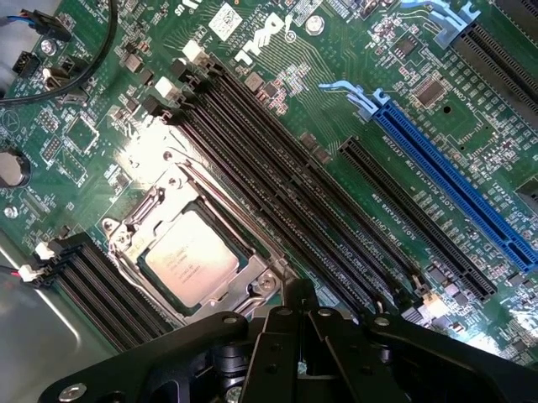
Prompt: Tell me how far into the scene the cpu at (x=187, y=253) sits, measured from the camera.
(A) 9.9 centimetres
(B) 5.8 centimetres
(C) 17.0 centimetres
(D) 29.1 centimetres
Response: (C) 17.0 centimetres

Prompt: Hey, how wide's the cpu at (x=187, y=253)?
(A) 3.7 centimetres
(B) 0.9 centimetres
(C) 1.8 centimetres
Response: (A) 3.7 centimetres

